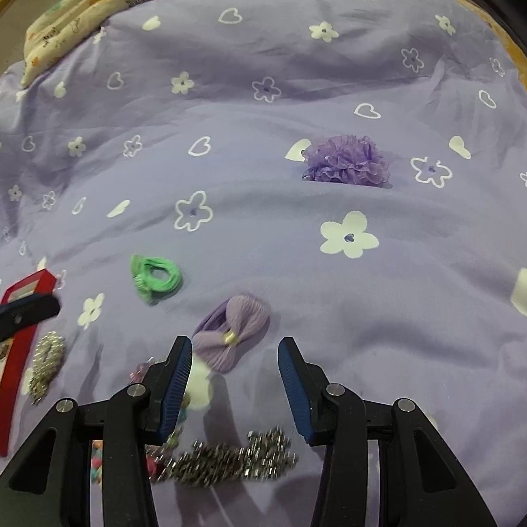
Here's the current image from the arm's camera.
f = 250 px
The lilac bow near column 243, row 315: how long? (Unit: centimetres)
4.8 centimeters
